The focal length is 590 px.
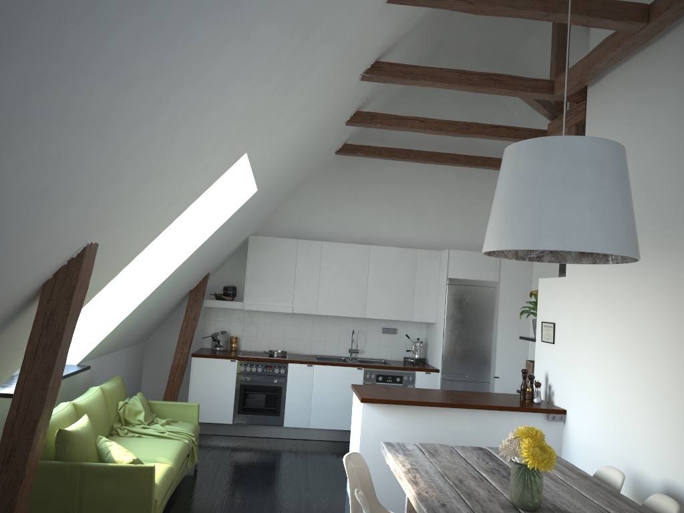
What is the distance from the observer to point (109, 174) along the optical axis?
2367 millimetres

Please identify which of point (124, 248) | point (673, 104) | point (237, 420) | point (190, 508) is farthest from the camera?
point (237, 420)

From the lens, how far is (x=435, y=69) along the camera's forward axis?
484 centimetres

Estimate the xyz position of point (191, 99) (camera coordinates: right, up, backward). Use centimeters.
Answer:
(-62, 64, -242)

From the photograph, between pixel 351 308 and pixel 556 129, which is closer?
pixel 556 129

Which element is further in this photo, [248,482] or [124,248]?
[248,482]

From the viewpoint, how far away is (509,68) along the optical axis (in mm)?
7425

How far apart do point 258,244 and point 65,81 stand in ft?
18.5

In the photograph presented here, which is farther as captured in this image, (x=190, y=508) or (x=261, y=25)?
(x=190, y=508)

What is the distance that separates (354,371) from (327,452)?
0.99m

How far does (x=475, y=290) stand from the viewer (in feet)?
23.4

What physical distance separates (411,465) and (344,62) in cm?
261

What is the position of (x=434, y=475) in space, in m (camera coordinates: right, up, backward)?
(0.49, -1.16, -3.14)

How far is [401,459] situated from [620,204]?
1860 mm

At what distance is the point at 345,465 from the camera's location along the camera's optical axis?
327 cm

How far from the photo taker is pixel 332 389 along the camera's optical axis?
6.94 meters

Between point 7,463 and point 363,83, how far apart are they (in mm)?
3898

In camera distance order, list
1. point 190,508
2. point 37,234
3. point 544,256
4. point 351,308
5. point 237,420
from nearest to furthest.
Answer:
point 37,234 → point 544,256 → point 190,508 → point 237,420 → point 351,308

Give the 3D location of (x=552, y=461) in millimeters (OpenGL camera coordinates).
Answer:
(939, -915, -2648)

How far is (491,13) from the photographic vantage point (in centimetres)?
363

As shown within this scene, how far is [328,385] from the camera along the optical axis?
694 cm

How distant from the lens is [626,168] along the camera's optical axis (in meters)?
2.62

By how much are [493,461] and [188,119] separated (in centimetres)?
258
